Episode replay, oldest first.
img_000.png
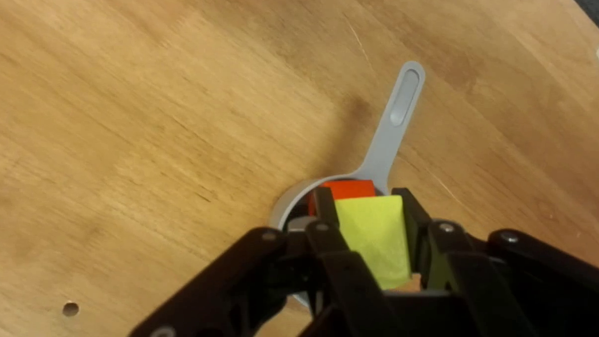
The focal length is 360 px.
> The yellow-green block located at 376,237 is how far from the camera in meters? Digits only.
0.153
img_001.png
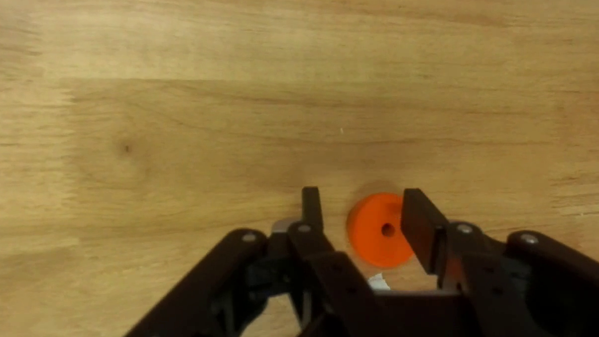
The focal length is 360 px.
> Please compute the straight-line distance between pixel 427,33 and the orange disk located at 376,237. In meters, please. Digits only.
0.113
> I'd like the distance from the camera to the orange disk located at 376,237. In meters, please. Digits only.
0.178
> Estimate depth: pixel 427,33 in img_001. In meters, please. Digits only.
0.198
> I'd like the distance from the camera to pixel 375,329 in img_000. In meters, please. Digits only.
0.073
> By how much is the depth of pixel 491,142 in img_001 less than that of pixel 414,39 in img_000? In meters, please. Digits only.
0.097
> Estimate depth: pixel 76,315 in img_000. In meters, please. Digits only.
0.241
